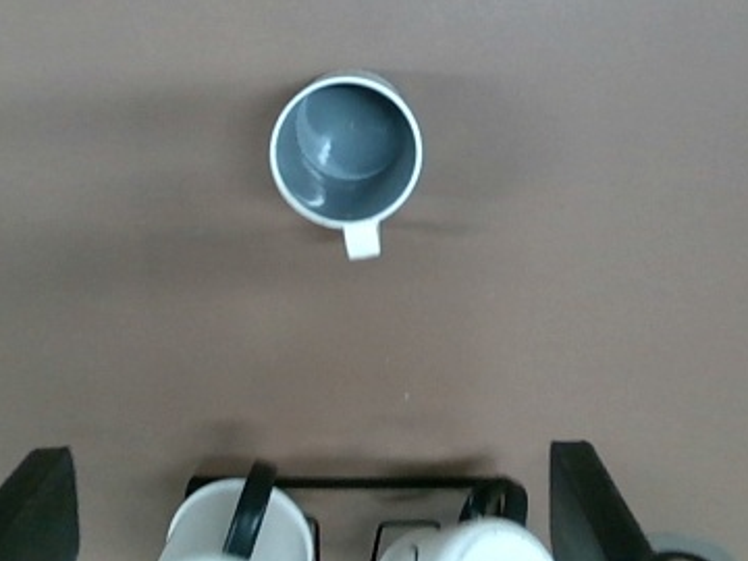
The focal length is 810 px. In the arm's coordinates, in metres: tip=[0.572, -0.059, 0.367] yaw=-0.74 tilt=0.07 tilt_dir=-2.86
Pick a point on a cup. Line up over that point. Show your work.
Cup: pixel (345, 142)
Where the gripper would land: (366, 155)
Gap right in the picture ≈ -0.013 m
Gap up in the picture ≈ 0.008 m
Picture right, in the arm's axes = (cos(yaw), sin(yaw)) = (cos(-0.74), sin(-0.74)) = (0.738, -0.674)
Picture up, in the arm's axes = (-sin(yaw), cos(yaw)) = (0.674, 0.738)
Move = gap right × picture right + gap up × picture up = -0.013 × (0.738, -0.674) + 0.008 × (0.674, 0.738) = (-0.004, 0.015) m
Goal = tip + move = (0.572, -0.059) + (-0.004, 0.015) = (0.568, -0.044) m
Length of the move = √((-0.004)² + 0.015²) = 0.016 m
Lined up already (within 0.02 m)? 0.016 < 0.02, so yes
